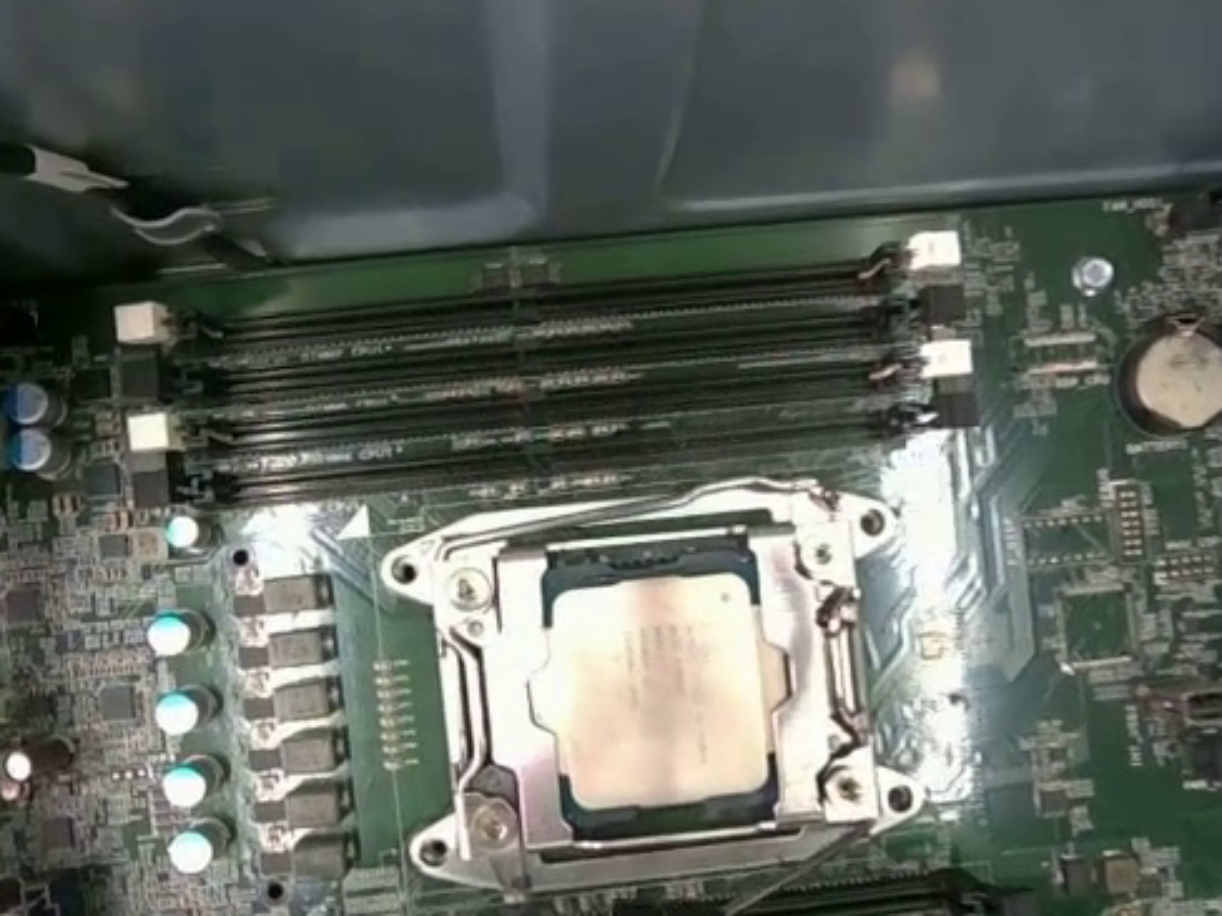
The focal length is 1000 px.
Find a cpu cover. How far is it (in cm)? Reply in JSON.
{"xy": [505, 696], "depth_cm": 19.2}
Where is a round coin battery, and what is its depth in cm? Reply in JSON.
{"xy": [1178, 377], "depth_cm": 19.9}
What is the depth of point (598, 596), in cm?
19.1
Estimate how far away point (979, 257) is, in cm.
20.4
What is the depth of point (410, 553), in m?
0.20
